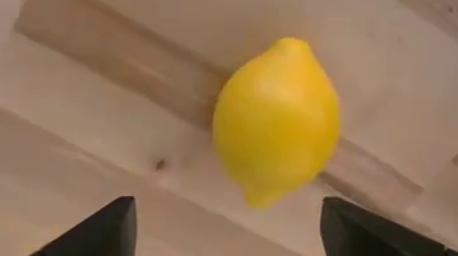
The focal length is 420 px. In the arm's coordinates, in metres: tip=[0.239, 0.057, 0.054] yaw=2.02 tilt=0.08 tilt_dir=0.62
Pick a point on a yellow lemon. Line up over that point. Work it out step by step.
Yellow lemon: at (277, 101)
Going straight down, the gripper lands at: (233, 157)
Gap right in the picture ≈ 0.013 m
Gap up in the picture ≈ 0.020 m
Picture right, in the arm's axes = (cos(yaw), sin(yaw)) = (cos(2.02), sin(2.02)) = (-0.434, 0.901)
Picture up, in the arm's axes = (-sin(yaw), cos(yaw)) = (-0.901, -0.434)
Move = gap right × picture right + gap up × picture up = 0.013 × (-0.434, 0.901) + 0.020 × (-0.901, -0.434) = (-0.024, 0.003) m
Goal = tip + move = (0.239, 0.057) + (-0.024, 0.003) = (0.215, 0.060) m
Length of the move = √((-0.024)² + 0.003²) = 0.024 m
Lined up before moving (within 0.02 m)? 0.024 ≥ 0.02, so no
